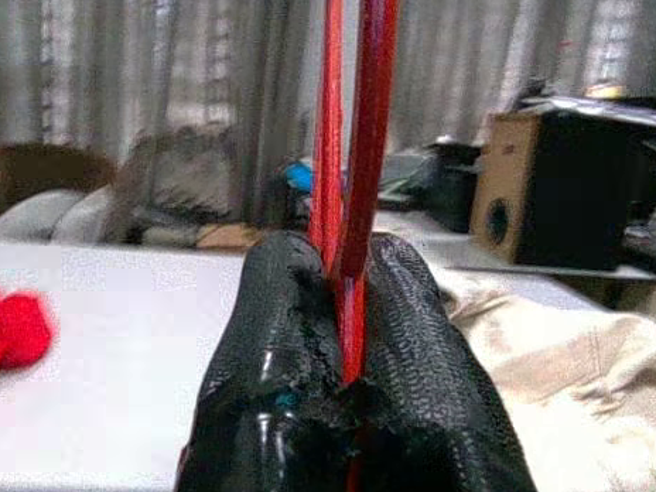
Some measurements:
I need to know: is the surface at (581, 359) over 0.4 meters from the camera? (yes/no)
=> Yes
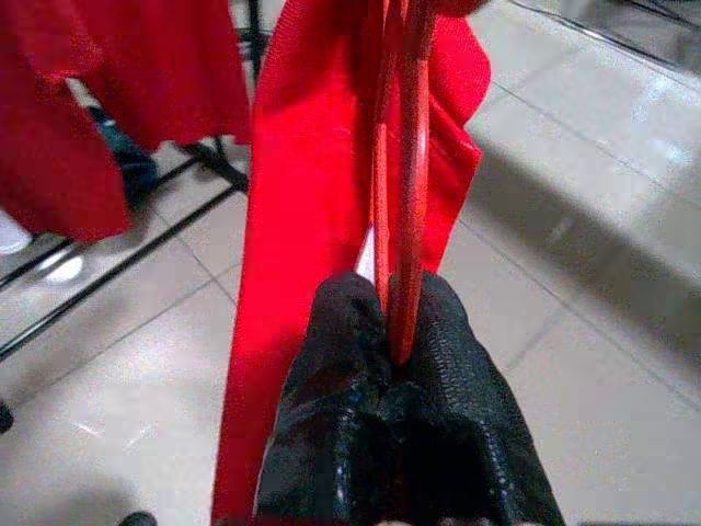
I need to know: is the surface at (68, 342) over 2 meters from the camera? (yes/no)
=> No
